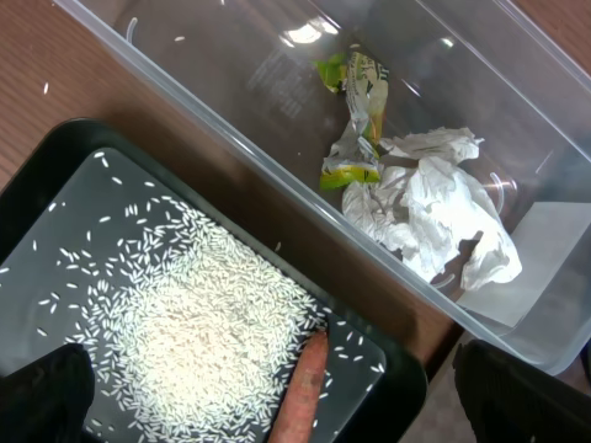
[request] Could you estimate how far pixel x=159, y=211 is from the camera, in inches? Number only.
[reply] 10
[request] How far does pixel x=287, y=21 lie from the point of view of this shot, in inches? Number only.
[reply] 11
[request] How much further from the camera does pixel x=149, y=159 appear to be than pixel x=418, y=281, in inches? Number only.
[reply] 2
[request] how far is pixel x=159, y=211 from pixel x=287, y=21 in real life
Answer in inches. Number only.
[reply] 6
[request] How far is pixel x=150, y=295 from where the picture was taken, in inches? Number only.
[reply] 10
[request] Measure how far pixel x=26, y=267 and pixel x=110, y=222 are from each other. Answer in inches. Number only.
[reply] 2
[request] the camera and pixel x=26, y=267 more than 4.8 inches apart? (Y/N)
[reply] Y
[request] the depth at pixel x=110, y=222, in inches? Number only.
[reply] 10
